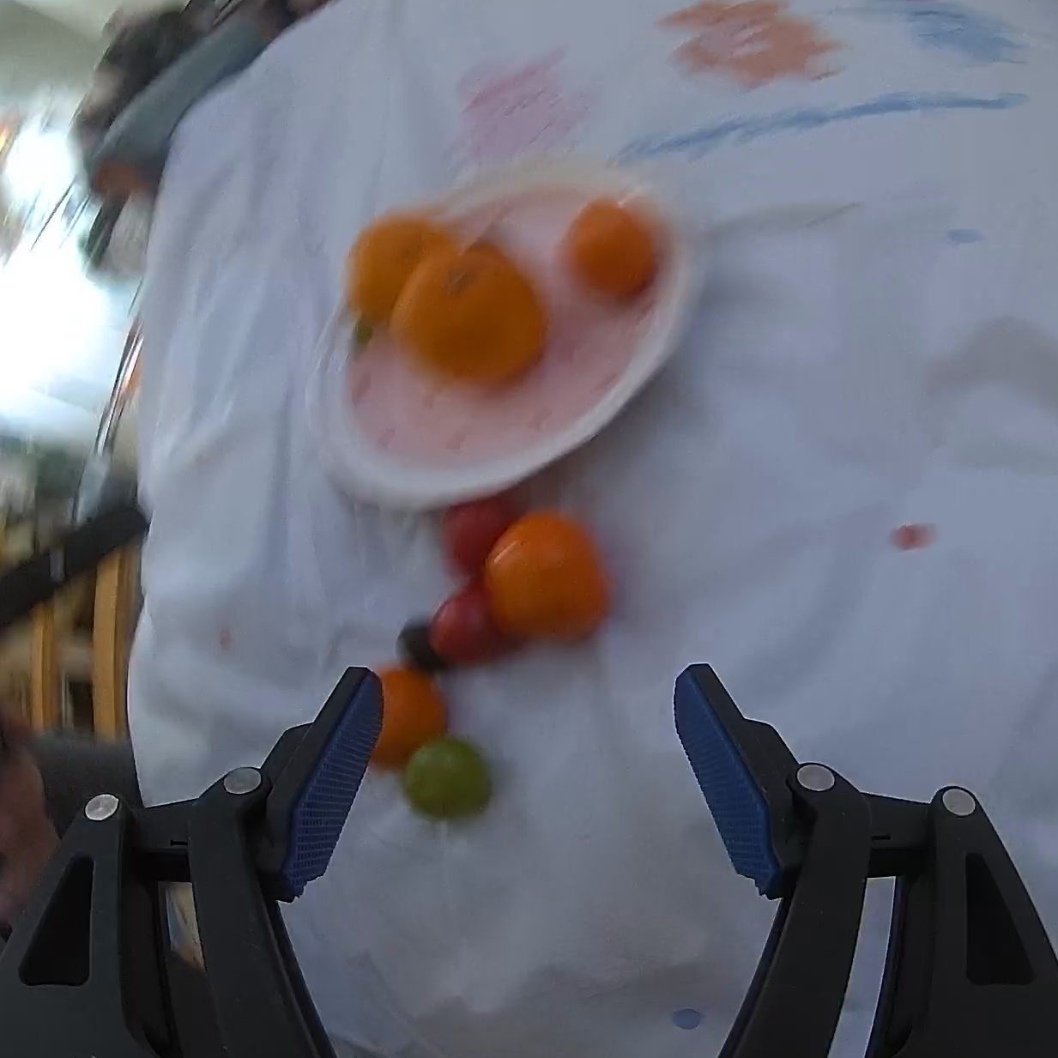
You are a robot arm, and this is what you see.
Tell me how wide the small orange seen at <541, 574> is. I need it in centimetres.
The true width of the small orange seen at <541, 574> is 3.8 centimetres.
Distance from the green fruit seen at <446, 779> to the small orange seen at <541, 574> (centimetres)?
As the crow flies, the small orange seen at <541, 574> to the green fruit seen at <446, 779> is 7.7 centimetres.
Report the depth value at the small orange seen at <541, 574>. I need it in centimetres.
In camera coordinates, the small orange seen at <541, 574> has a depth of 16.3 centimetres.
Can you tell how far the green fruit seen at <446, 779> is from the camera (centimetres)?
From where the picture was taken, the green fruit seen at <446, 779> is about 16.5 centimetres away.
